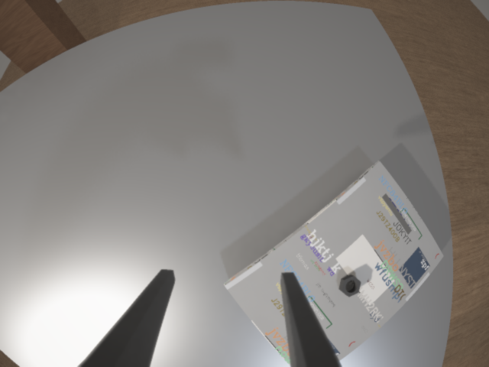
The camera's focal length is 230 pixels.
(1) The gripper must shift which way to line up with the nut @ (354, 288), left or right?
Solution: Right.
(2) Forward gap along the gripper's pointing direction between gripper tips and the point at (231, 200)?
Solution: 5.0in.
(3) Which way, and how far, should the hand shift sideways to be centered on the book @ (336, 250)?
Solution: Right 3.4in.
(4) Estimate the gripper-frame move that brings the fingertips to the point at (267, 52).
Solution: Right 1.5in, up 6.5in, forward 8.9in.
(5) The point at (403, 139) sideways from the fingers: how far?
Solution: Right 7.8in.
